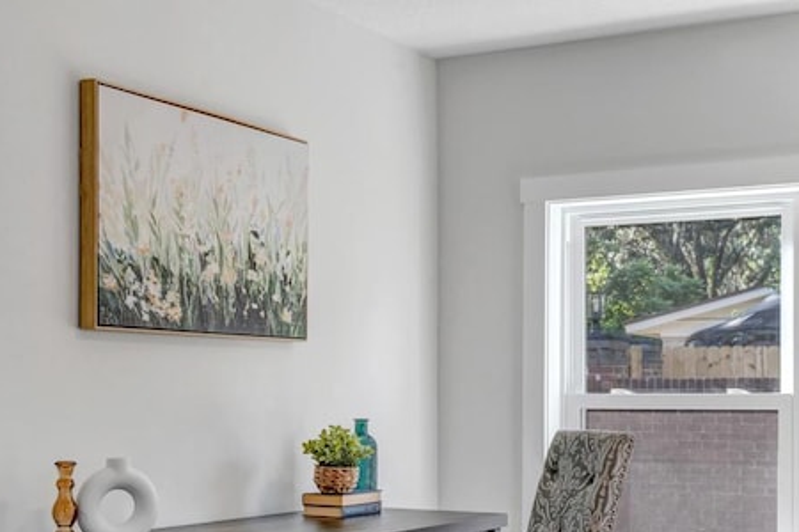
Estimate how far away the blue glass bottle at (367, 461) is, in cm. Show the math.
Endpoints: (365, 418), (368, 491)
Physical size ≈ 23.6 cm
Size in the image = √((368 - 365)² + (491 - 418)²) = 73 px
Focal length ≈ 1260 px
Depth = focal length × physical size / size in the image = 1260 × 23.6 / 73 = 407.3 cm
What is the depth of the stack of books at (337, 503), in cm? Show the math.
Endpoints: (302, 506), (382, 503)
Physical size ≈ 24.4 cm
Size in the image = √((382 - 302)² + (506 - 503)²) = 80 px
Depth = focal length × physical size / size in the image = 1260 × 24.4 / 80 = 384.3 cm
